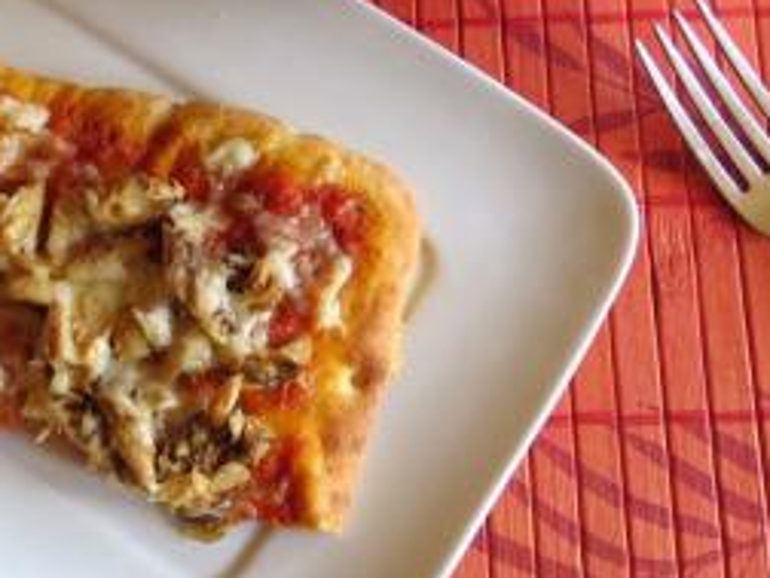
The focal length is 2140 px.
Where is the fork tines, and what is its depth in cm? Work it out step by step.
Position in the image: (722, 105)
Opposite edges: (661, 25), (768, 172)
Size in the image = √((768 − 661)² + (172 − 25)²) = 182 px
True size ≈ 4.9 cm
Depth = focal length × true size ÷ size in the image = 2140 × 4.9 ÷ 182 = 57.6 cm
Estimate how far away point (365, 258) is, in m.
0.547
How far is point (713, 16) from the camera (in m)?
0.592
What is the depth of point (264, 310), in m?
0.536
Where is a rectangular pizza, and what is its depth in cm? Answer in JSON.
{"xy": [99, 279], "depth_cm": 54.6}
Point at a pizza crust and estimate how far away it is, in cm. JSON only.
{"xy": [172, 163], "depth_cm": 55.2}
